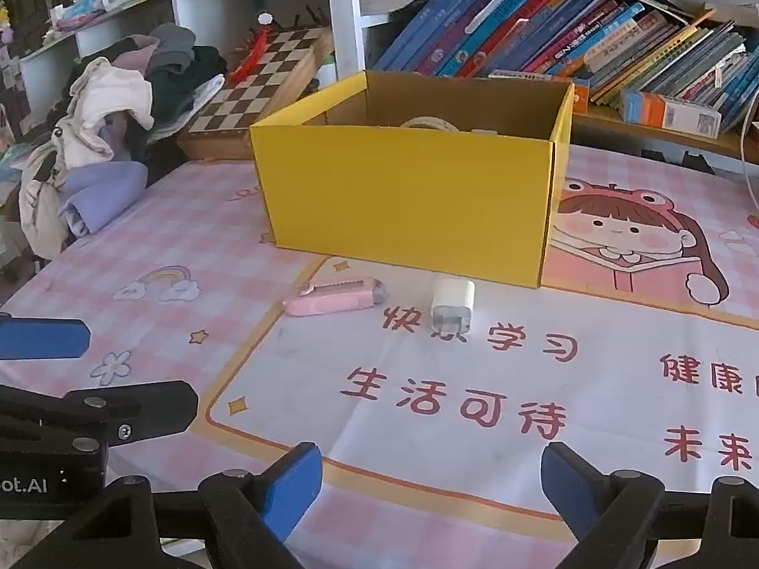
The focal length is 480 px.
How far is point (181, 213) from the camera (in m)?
0.488
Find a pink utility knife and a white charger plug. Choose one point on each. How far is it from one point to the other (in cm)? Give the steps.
Pink utility knife: pixel (336, 299), depth ~ 33.5 cm
White charger plug: pixel (453, 306), depth ~ 30.6 cm
Offset across the image ~ 8.2 cm
Depth offset = 33.5 - 30.6 = 2.9 cm
Total distance = sqrt(offset across the image**2 + depth offset**2) = sqrt(8.2**2 + 2.9**2) = 8.7 cm
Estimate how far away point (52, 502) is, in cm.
7.3
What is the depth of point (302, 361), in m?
0.307
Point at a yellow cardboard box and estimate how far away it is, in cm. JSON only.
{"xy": [406, 194], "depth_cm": 33.3}
